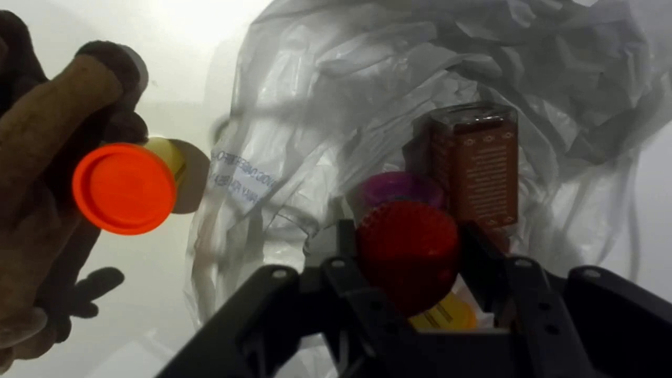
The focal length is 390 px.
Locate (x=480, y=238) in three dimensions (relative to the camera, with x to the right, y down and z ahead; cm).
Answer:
(5.5, 1.8, 14.6)

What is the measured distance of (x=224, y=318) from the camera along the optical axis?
0.10 m

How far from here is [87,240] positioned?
0.28m

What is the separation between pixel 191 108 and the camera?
0.828 feet

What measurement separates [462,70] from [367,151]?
3.09 inches

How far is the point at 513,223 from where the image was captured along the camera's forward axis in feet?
0.81

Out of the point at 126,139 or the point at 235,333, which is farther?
the point at 126,139

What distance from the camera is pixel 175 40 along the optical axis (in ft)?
0.78

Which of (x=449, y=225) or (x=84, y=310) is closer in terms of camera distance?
(x=449, y=225)

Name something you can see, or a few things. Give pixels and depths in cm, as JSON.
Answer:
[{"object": "white bag", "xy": [373, 90], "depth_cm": 23.7}, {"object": "orange-lidded tub", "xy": [126, 189], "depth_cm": 21.0}, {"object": "brown container", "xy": [477, 172], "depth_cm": 23.3}]

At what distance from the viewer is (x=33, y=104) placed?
18.8cm

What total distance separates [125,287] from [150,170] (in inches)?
5.36

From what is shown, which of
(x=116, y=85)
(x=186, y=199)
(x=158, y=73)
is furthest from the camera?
(x=186, y=199)

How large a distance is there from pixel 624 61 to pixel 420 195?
0.13 m

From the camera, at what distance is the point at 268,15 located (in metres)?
0.19

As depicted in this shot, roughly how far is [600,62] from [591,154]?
0.220ft

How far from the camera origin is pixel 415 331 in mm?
88

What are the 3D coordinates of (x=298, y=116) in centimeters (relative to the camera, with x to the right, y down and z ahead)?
(-2.2, -4.3, 22.2)
